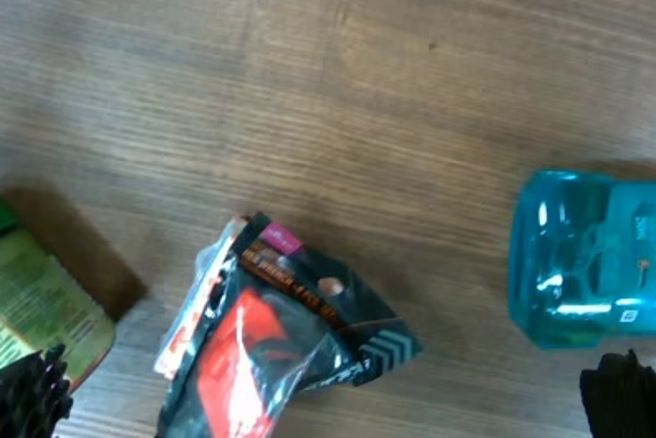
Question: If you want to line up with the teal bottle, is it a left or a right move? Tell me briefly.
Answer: The teal bottle is positioned to the gripper's right.

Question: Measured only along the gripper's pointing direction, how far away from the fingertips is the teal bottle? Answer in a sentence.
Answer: The remaining forward travel before the fingers are even with the teal bottle is 4.5 in.

